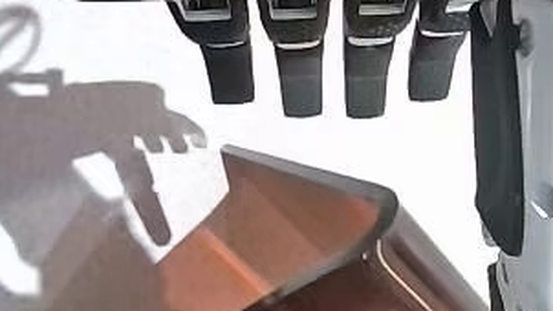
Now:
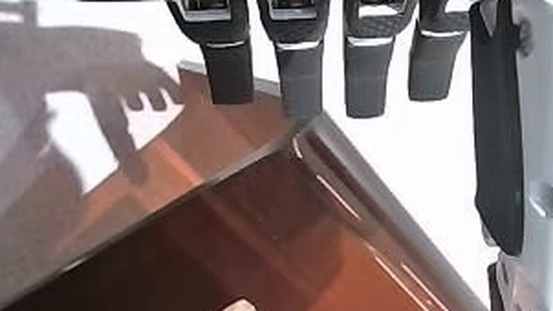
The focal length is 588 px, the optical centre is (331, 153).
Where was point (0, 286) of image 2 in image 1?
out of view
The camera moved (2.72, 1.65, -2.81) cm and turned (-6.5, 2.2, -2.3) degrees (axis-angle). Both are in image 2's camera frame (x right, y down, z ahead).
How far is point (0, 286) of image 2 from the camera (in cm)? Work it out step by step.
Match in image 1: out of view, so can't triangulate
Estimated depth ≈ 53.5 cm
